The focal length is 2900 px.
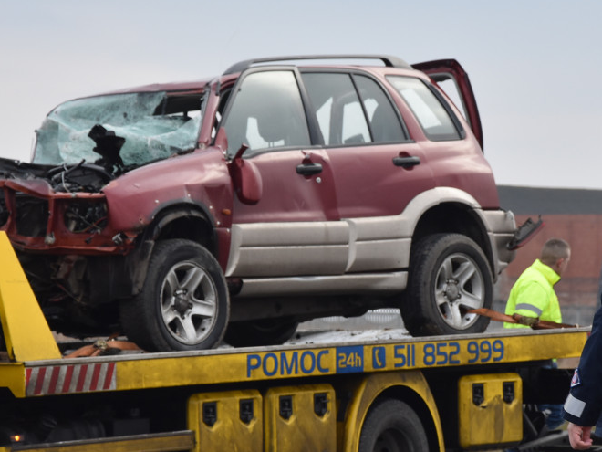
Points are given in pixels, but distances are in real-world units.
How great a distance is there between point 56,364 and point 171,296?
2017 millimetres

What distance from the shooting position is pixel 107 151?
16878 millimetres

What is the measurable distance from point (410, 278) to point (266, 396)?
8.19 ft

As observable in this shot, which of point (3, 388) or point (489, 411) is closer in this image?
point (3, 388)

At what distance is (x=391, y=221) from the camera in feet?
63.3

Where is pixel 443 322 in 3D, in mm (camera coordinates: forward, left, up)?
(19856, -978, -663)

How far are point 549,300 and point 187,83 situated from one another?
232 inches

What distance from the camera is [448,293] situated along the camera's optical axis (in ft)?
65.7

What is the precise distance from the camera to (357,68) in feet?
65.2

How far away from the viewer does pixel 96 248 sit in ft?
52.2

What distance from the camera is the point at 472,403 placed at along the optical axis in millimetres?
19930

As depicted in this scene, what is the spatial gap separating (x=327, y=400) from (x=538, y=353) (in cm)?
284

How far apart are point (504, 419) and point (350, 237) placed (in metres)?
2.25

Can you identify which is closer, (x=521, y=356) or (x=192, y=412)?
(x=192, y=412)

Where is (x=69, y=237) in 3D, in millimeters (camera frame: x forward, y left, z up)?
(15921, 1271, -65)

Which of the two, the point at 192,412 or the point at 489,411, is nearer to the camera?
the point at 192,412

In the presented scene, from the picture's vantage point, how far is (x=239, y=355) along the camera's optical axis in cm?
1657

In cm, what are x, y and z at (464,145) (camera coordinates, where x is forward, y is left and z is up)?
(2072, -117, 57)

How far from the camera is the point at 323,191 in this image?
18.5m

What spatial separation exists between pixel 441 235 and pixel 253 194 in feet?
8.95

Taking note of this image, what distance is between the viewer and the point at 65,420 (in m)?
15.6
